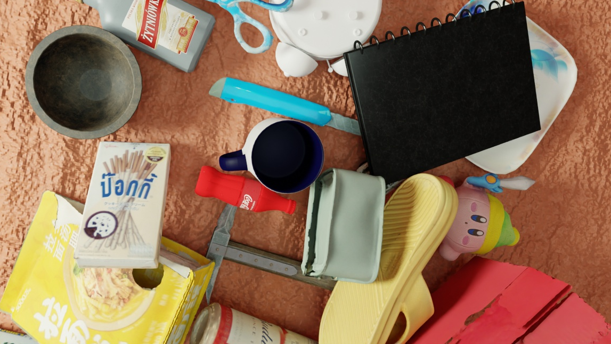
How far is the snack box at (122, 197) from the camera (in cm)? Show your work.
Edge pixels: (128, 142), (113, 268)
True size ≈ 13.9 cm
Size in pixels = √((128 − 113)² + (268 − 142)²) = 127 px
Focal length ≈ 490 px
Distance from the camera = focal length × true size ÷ size in pixels = 490 × 13.9 ÷ 127 = 53.6 cm
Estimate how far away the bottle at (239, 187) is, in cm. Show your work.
Edge pixels: (198, 179), (295, 208)
True size ≈ 11.9 cm
Size in pixels = √((295 − 198)² + (208 − 179)²) = 101 px
Distance from the camera = focal length × true size ÷ size in pixels = 490 × 11.9 ÷ 101 = 57.7 cm
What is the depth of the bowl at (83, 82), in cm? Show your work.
Edge pixels: (25, 82), (142, 82)
True size ≈ 13.2 cm
Size in pixels = 142 − 25 = 117 px
Distance from the camera = focal length × true size ÷ size in pixels = 490 × 13.2 ÷ 117 = 55.3 cm
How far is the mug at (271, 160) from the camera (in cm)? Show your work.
Edge pixels: (218, 158), (323, 158)
True size ≈ 12.0 cm
Size in pixels = 323 − 218 = 105 px
Distance from the camera = focal length × true size ÷ size in pixels = 490 × 12.0 ÷ 105 = 56.0 cm
